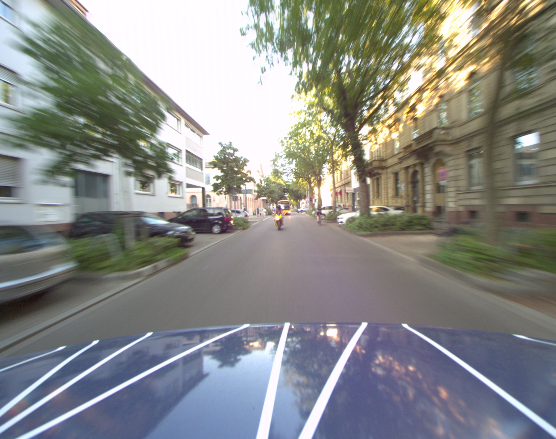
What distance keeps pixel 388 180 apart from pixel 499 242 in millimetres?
19238

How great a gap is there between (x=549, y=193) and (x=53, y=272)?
14.4 m

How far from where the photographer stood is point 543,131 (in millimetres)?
8029

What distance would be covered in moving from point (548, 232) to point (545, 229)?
15 centimetres

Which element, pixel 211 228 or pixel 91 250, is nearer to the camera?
pixel 91 250

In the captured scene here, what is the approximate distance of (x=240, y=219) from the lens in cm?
1766

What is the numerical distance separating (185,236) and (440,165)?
51.9 ft

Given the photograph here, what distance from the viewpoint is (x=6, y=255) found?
3615 millimetres

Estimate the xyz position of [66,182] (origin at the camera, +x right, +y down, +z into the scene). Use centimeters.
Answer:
(-549, -98, 618)

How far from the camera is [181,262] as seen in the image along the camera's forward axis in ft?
23.6

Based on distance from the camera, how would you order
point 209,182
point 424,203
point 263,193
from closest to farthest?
point 424,203, point 209,182, point 263,193

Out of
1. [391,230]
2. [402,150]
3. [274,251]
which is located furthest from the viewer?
[402,150]

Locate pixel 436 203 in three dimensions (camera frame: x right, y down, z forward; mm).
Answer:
(10573, -1050, 14743)

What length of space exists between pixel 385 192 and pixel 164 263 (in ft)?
70.4

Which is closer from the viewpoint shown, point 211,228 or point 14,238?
point 14,238

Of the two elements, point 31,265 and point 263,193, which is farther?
point 263,193

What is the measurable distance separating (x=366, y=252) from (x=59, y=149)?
8545mm

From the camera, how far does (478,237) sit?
476 cm

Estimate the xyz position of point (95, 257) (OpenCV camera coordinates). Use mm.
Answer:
(-4448, 924, 5873)

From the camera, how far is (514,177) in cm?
945

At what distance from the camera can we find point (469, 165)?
469 inches

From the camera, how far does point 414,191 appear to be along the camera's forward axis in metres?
17.8

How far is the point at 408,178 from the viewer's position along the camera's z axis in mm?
17892
